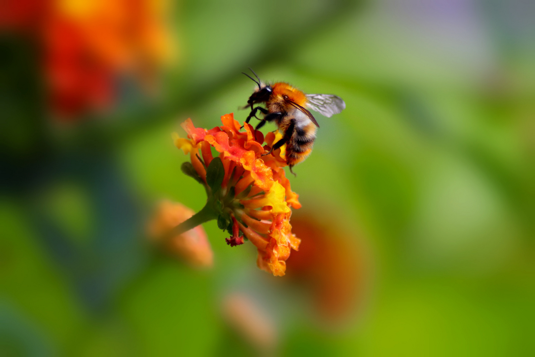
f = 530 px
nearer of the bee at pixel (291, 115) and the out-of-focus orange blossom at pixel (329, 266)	the bee
